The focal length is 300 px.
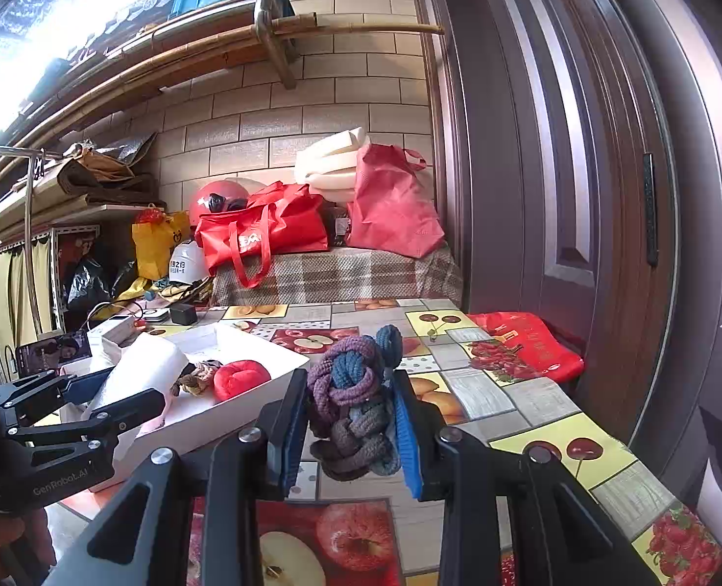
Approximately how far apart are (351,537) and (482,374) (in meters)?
0.281

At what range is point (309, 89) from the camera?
3.445 ft

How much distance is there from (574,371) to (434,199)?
0.751m

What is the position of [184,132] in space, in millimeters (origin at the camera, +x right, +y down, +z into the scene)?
(-791, -735, 1058)

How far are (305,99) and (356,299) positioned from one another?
0.877 m

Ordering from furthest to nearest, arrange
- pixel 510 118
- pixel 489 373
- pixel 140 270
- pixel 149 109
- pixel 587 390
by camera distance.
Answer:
pixel 149 109
pixel 140 270
pixel 510 118
pixel 587 390
pixel 489 373

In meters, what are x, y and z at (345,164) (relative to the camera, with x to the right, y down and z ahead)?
(-0.046, -0.390, 0.861)

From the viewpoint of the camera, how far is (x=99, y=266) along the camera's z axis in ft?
2.823

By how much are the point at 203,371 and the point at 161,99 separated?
1484mm

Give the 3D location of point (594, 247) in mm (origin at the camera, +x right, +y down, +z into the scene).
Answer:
(501, -100, 498)

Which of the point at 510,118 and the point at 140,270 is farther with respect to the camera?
the point at 140,270

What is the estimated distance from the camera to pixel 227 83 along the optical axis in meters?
1.021

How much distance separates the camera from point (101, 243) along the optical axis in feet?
3.083

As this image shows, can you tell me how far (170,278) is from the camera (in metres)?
0.947

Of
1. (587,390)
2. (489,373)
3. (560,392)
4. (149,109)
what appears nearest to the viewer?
(560,392)

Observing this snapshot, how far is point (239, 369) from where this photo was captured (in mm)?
312

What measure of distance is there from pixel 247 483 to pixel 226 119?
139.6 centimetres

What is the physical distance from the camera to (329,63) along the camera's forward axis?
102.5cm

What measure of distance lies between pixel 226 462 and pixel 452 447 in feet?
0.198

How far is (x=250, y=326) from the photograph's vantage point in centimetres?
60.8

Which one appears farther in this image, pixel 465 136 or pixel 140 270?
pixel 140 270

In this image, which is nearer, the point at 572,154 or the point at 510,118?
the point at 572,154

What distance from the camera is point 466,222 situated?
2.780 ft
